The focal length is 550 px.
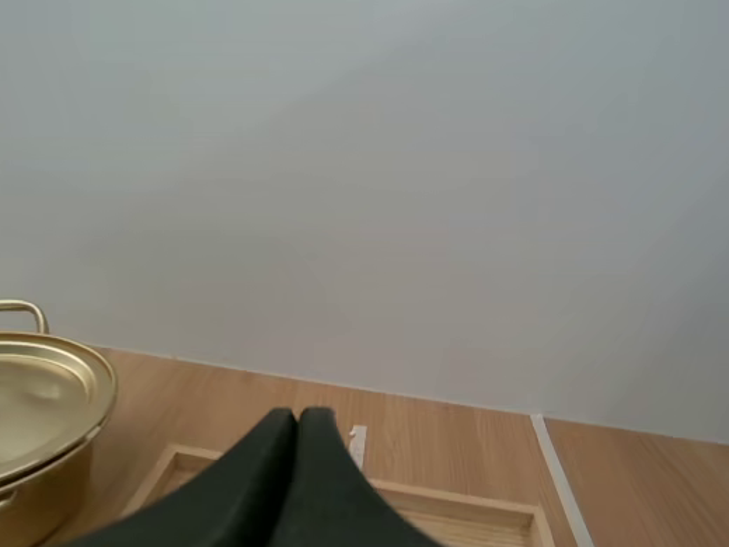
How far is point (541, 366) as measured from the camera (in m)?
0.496

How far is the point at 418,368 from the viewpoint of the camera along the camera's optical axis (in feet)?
1.663

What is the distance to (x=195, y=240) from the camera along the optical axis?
0.481m

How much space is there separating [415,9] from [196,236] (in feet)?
0.844

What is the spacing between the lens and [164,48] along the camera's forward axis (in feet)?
1.394

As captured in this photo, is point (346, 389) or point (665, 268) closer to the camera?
point (665, 268)

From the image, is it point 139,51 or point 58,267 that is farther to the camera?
point 58,267

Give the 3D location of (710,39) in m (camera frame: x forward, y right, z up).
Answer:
(0.393, 0.249, 0.168)

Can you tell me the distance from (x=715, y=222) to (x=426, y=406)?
28.7 cm

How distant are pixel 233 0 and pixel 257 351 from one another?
0.974ft

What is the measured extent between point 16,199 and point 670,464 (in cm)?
62.0

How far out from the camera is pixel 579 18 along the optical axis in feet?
1.295

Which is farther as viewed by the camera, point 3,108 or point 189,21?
point 3,108

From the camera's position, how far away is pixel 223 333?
1.677ft

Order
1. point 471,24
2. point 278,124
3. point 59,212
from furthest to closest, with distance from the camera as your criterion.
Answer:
point 59,212, point 278,124, point 471,24

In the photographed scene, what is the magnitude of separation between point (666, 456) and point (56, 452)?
1.560 feet

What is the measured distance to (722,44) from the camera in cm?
39.3

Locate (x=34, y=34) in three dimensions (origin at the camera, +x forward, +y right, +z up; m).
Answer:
(0.429, -0.260, 0.188)

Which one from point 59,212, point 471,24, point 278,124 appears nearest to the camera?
point 471,24

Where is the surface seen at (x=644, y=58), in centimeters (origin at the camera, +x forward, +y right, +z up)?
(40.1, 20.5, 15.8)

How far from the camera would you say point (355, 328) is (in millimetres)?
498

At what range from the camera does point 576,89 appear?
0.412 metres

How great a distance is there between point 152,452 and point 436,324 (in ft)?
0.837
